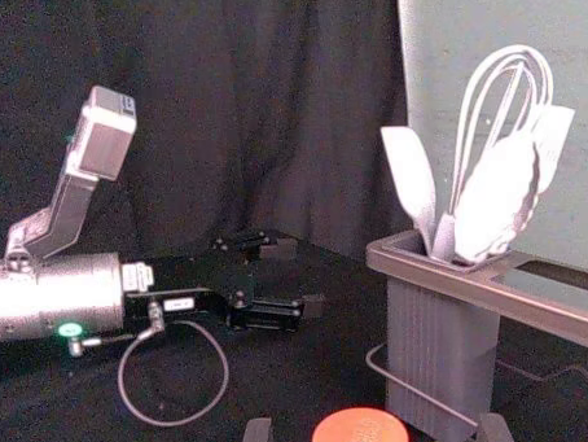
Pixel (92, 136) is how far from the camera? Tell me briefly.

The range from the camera to pixel (92, 136) is 30 centimetres.

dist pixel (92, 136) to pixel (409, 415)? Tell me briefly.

The distance from pixel (92, 136) to pixel (409, 415) is 26 centimetres.

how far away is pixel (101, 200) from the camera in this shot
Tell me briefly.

The z-distance from the camera to pixel (101, 200) is 79 centimetres.

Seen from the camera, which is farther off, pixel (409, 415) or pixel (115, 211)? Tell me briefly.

Of pixel (409, 415) and pixel (115, 211), the one with the larger depth is pixel (115, 211).

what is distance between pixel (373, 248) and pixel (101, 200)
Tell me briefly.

The distance separating pixel (373, 248) and pixel (101, 200) is roughly 58 centimetres.

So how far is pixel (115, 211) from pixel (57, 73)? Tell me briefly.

distance from pixel (115, 211) to pixel (57, 73) is roughly 21 centimetres

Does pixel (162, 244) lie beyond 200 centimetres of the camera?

No

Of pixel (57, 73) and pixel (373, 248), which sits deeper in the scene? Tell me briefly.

Looking at pixel (57, 73) and pixel (373, 248), the one further back is pixel (57, 73).

